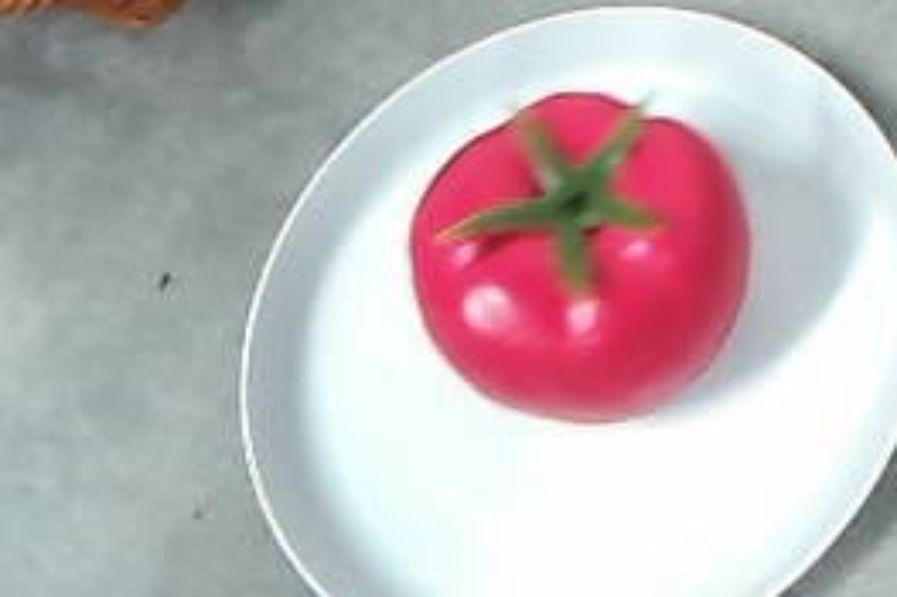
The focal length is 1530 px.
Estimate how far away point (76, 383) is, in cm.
45.7
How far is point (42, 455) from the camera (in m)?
0.451
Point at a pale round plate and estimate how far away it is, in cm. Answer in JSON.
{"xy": [506, 544], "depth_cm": 39.1}
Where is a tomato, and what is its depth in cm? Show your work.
Pixel: (581, 243)
Edge pixels: (420, 205), (734, 309)
Span in the image = sqrt((734 - 420)^2 + (309 - 205)^2) = 331 px
Real span: about 7.9 cm
Depth = focal length * real span / span in the image = 1530 * 7.9 / 331 = 36.5 cm
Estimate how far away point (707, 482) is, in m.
0.380
